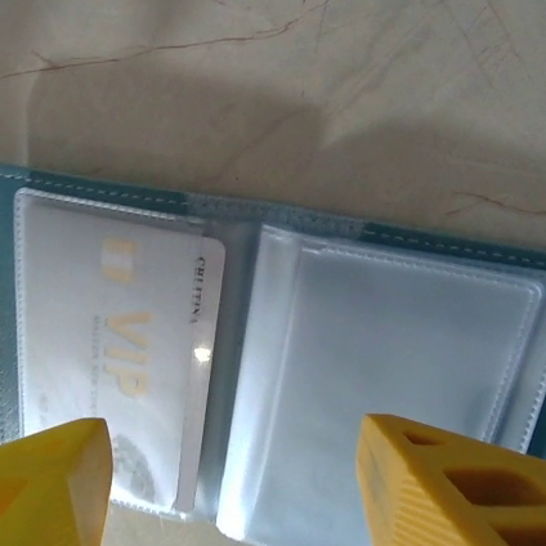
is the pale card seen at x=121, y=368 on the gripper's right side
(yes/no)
No.
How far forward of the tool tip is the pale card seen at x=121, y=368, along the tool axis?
1.6 in.
